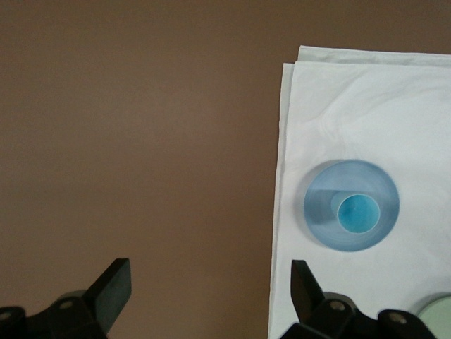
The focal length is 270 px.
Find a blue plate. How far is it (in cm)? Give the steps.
Location: (354, 176)
Endpoints: (304, 205), (399, 205)
Apparent span = 399 − 304 = 95 px
Actual span ≈ 20.0 cm
Depth = focal length × actual span / apparent span = 270 × 20.0 / 95 = 56.8 cm
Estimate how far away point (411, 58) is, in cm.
54.5
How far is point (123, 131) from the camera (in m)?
0.605
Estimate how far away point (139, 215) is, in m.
0.624
